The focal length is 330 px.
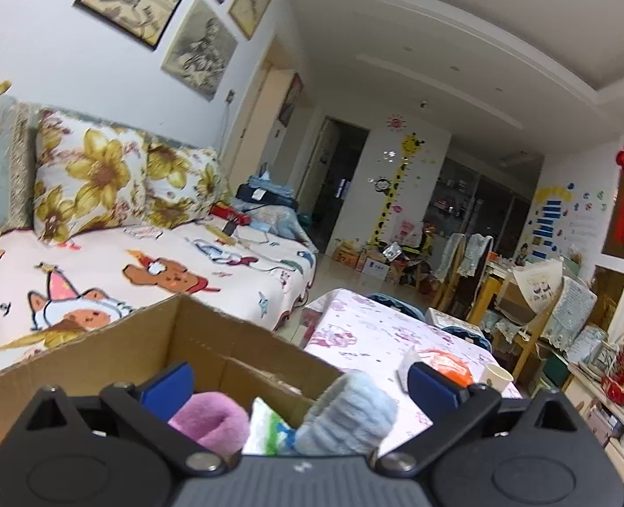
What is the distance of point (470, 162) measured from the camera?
4469 millimetres

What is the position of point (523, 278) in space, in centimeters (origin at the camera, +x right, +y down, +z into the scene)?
(132.4, 12.4, 176.9)

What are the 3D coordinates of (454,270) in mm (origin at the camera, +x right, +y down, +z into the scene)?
(1162, 121, 2537)

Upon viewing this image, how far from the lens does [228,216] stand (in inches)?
72.15

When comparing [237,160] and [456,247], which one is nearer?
[456,247]

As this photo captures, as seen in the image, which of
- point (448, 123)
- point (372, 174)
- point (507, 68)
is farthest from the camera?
point (372, 174)

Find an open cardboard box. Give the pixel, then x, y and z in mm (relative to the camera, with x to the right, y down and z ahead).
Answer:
[224,349], at (-79, 86, 284)

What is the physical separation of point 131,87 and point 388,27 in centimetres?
203.1

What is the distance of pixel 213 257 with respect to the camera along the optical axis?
3.824 feet

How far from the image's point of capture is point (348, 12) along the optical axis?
2099 mm

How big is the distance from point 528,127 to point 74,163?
361.1cm

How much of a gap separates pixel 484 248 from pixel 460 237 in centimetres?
52.7

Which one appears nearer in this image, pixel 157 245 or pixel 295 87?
pixel 157 245

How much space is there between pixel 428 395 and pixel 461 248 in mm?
2665

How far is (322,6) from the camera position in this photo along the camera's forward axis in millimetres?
2093

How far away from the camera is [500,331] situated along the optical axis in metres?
1.997

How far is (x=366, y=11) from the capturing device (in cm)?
201.2

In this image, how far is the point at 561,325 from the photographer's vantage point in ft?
5.130
